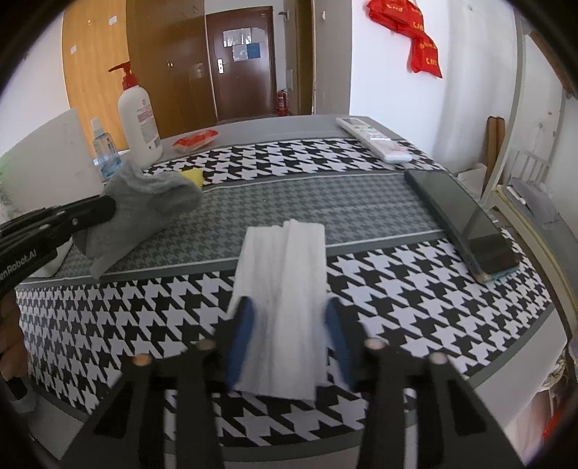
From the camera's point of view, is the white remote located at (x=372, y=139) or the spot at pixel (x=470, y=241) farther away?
Farther: the white remote located at (x=372, y=139)

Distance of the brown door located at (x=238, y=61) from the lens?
Around 2.497 m.

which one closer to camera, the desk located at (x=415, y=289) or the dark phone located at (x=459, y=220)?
The desk is nearer the lens.

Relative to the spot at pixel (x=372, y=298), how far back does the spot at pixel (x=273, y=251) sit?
0.020 m behind.

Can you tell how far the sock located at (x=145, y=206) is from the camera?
I'd say 0.141 m.

